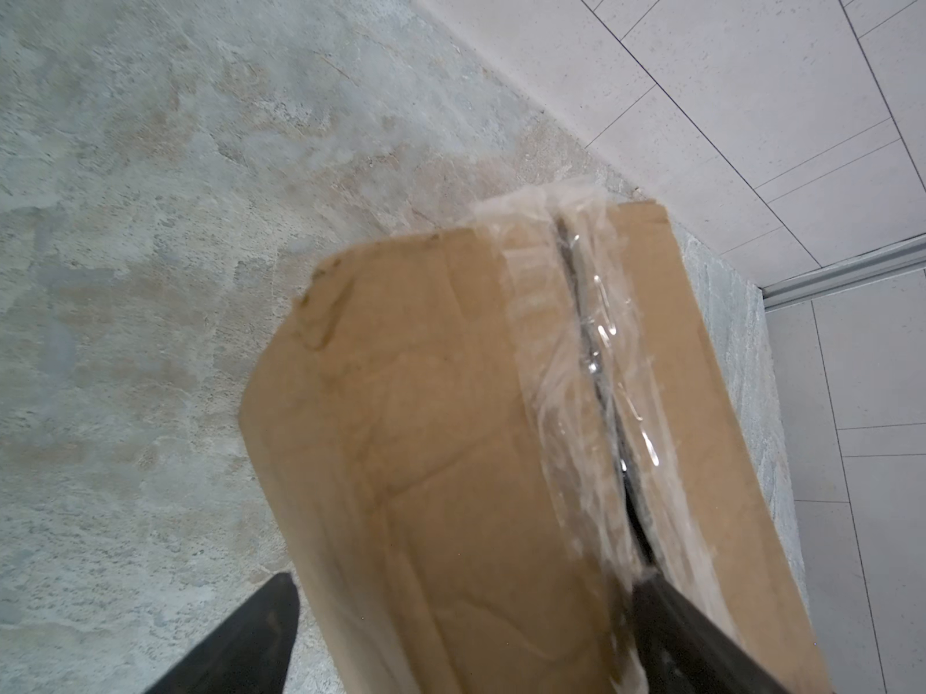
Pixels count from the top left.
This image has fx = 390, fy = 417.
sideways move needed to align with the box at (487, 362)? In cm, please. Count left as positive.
-0.6

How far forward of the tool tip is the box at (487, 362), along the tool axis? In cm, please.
1.2

